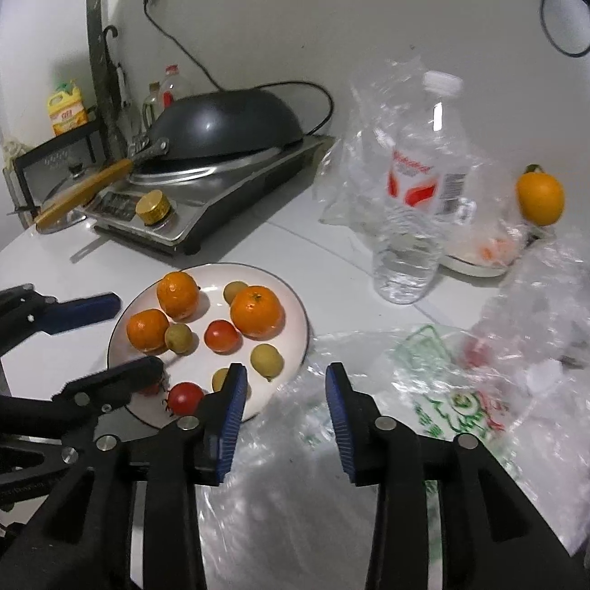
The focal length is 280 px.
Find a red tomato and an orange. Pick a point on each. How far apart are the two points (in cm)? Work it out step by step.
Red tomato: at (220, 336), depth ~ 22.2 cm
Orange: at (177, 292), depth ~ 23.7 cm
Offset in the image plane ~ 5.7 cm
Depth offset = 23.7 - 22.2 = 1.5 cm
Distance = sqrt(offset in the image plane**2 + depth offset**2) = sqrt(5.7**2 + 1.5**2) = 5.9 cm
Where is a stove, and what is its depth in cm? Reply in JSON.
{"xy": [207, 191], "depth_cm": 30.9}
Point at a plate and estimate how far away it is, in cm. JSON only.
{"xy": [194, 367], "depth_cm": 22.5}
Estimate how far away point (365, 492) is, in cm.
15.3
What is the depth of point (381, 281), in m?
0.277
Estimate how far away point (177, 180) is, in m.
0.344
